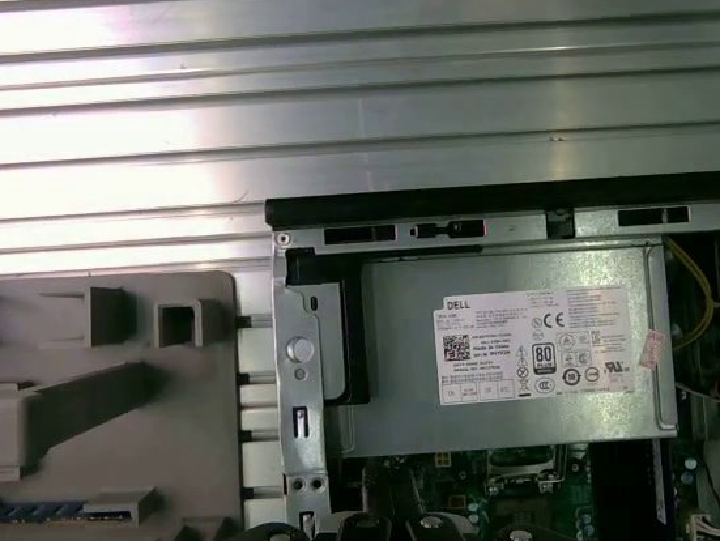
* **camera proximity the surface at (631, 12) vs the surface at (395, 371):** The surface at (395, 371)
* **camera proximity the surface at (587, 365) vs the surface at (128, 374):** The surface at (587, 365)
* **measured distance the surface at (186, 105) to the surface at (631, 12):** 329mm
* **the surface at (693, 427) z distance from camera:** 345mm
* **range to the surface at (186, 105):** 373mm
* **3D dist the surface at (626, 33) to the surface at (693, 427):** 281mm
* **spatial distance the surface at (587, 365) to the surface at (128, 374):** 276mm
* **depth reading for the surface at (626, 33):** 374mm
